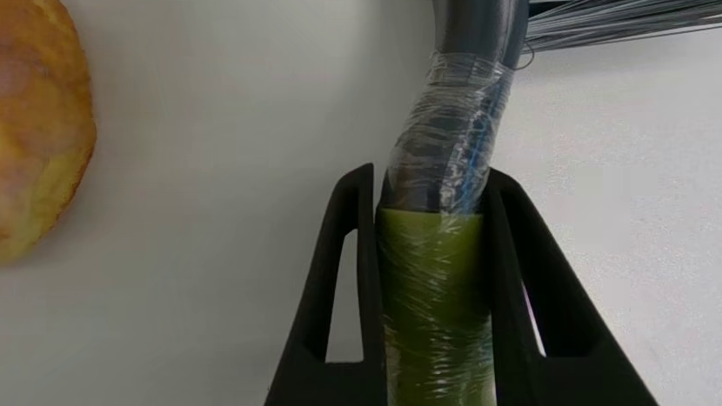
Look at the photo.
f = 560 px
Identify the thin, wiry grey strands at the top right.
They look like a bundle of bristles, possibly from a brush or whisk.
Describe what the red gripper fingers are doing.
The gripper fingers are actually black, and they are on either side of a green and dark grey object wrapped in clear film.
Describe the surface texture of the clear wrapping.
Wrinkled and shiny
Does the point at (23, 127) appear deeper in the image than the point at (93, 280)?
no
So how far away from us is the point at (589, 276) in this picture in centimeters?
Approximately 14.7 cm.
camera to the spot near (439, 324) distance pls
Answer in centimeters.
It's roughly 10.2 cm from the lens.
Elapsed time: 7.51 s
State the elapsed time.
7.51 s
